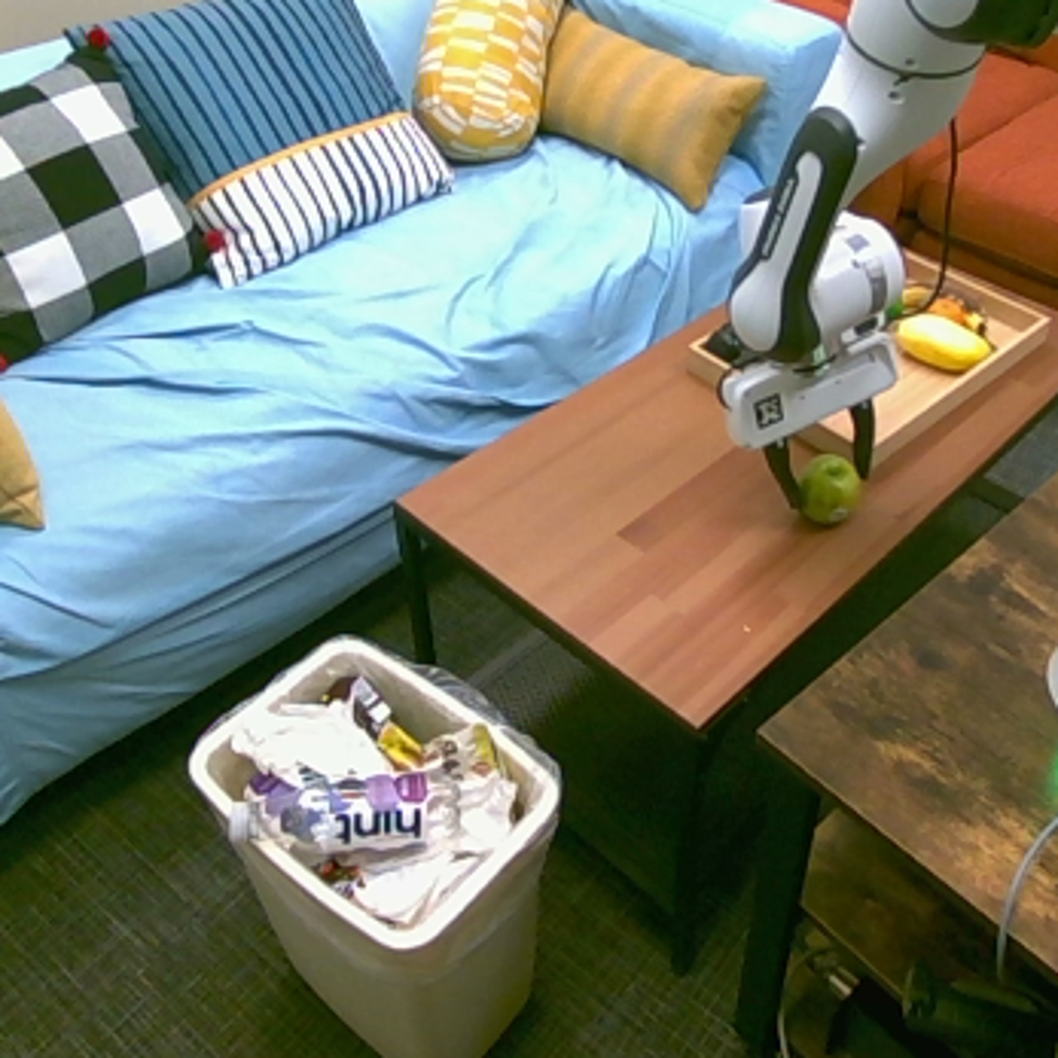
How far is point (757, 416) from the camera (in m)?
1.244
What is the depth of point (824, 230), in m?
1.015
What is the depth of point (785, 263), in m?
1.055
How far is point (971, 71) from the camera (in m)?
0.952
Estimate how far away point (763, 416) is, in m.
1.247
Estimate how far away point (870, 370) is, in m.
1.290
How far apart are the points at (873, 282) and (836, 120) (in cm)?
19.3
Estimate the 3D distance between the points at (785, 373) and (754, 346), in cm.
14.5
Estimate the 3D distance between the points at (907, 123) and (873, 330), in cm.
33.4
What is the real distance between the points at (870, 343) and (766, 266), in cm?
24.4
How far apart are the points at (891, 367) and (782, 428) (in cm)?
14.2
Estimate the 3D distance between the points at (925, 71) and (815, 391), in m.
0.414
